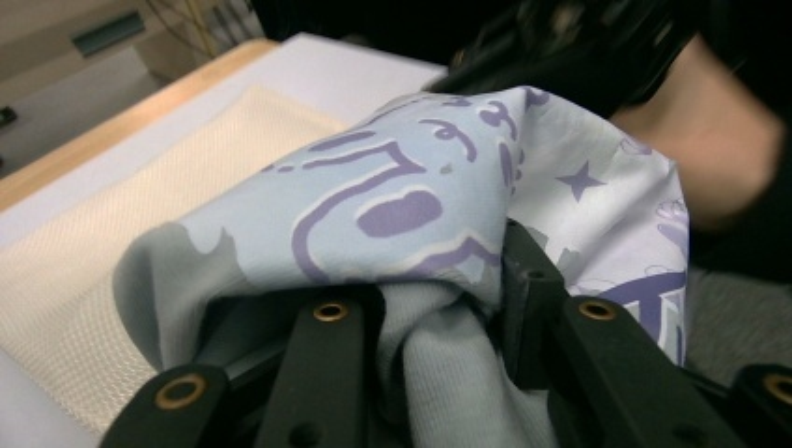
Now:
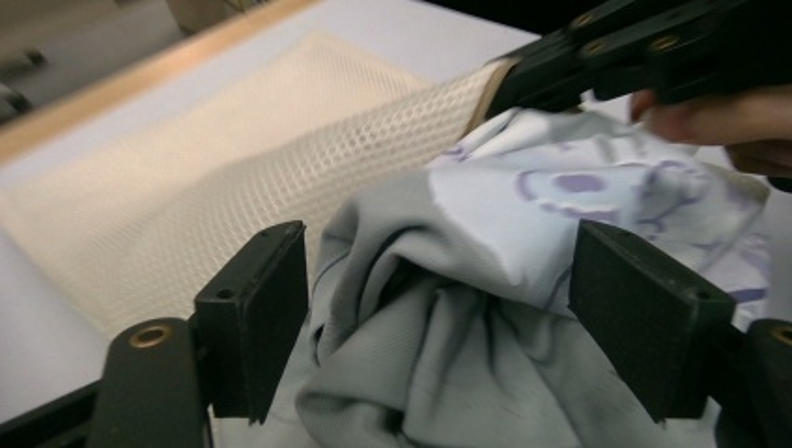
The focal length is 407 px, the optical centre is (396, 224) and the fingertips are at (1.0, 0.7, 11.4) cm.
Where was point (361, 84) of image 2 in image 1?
[296, 133]
